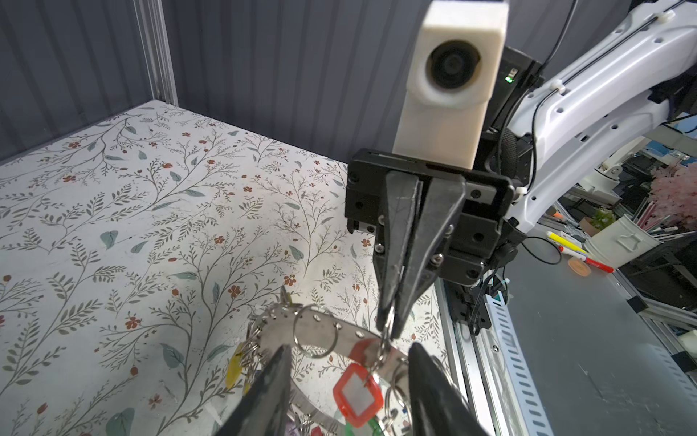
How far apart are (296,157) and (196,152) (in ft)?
0.690

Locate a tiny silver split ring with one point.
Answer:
[386, 341]

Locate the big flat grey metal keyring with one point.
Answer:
(321, 334)

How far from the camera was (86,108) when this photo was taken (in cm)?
48.8

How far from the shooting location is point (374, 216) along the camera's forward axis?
0.185 meters

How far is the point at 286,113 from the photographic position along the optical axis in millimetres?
649

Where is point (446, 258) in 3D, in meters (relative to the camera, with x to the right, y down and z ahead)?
(0.067, 0.026, 0.167)

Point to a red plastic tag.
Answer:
(356, 394)

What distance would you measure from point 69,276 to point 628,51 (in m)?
0.641

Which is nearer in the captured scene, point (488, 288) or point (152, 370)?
point (152, 370)

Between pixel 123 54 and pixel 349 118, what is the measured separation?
51.0 cm

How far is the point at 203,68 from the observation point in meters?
0.611

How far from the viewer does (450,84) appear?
0.109 meters

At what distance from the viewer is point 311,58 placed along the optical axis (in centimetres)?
56.6

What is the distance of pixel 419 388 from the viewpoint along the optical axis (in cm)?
7.9

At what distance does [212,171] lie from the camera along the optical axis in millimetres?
484

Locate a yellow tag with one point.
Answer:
(233,370)

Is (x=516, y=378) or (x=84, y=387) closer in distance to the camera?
(x=84, y=387)

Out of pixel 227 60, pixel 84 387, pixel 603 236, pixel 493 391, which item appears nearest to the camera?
pixel 84 387

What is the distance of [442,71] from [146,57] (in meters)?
0.764

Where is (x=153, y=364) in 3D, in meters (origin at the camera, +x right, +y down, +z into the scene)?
(-0.203, 0.142, 0.254)

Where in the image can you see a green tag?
(375, 427)
